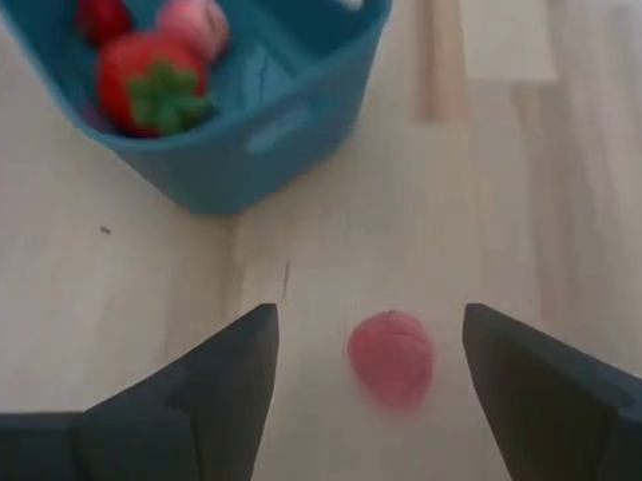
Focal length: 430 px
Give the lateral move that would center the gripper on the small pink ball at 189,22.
Roughly 0.072 meters to the left for the small pink ball at 189,22.

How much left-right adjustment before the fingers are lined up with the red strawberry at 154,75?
Approximately 0.078 meters to the left.

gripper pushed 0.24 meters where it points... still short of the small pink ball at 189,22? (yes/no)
no

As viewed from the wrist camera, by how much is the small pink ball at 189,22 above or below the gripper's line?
Estimate: 0.079 meters up.

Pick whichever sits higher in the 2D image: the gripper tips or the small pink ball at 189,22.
In the 2D image, the small pink ball at 189,22 appears higher than the gripper tips.

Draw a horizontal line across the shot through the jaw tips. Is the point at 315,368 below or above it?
The point at 315,368 appears below the jaw tips in the shot.

